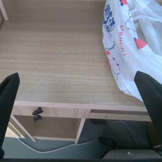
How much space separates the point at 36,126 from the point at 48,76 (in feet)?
1.947

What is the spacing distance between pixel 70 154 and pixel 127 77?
753 mm

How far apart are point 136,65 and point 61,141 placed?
797 mm

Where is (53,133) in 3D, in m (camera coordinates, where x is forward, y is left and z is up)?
(0.875, 0.168, -0.319)

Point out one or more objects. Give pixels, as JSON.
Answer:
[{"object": "shopping bag", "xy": [144, 40]}]

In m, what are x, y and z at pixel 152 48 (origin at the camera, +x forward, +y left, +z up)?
(0.460, -0.207, 0.095)

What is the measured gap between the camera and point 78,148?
95.2 centimetres

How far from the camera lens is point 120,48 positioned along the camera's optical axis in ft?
1.266

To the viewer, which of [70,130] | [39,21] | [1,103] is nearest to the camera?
[1,103]

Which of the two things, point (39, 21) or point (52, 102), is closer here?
point (52, 102)

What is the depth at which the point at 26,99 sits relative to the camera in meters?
0.359

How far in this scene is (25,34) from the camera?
483mm

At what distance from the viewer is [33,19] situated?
52.3 cm

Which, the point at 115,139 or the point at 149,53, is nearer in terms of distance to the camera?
the point at 149,53

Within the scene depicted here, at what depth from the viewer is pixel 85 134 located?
1.008m

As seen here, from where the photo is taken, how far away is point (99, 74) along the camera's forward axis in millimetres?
422

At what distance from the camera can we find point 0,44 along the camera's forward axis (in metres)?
0.451

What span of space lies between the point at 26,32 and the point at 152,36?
1.320 ft
